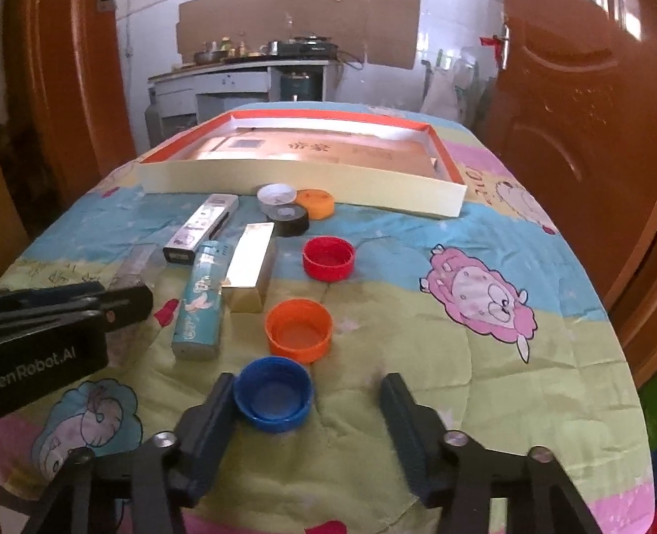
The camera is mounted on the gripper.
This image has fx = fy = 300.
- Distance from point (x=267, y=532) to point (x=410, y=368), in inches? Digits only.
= 3.6
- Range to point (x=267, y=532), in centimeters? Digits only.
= 7.3
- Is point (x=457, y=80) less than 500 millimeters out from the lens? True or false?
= False
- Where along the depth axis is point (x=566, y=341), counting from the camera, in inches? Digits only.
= 5.7
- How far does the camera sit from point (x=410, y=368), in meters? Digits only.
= 0.130
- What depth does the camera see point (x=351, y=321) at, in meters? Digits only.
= 0.150
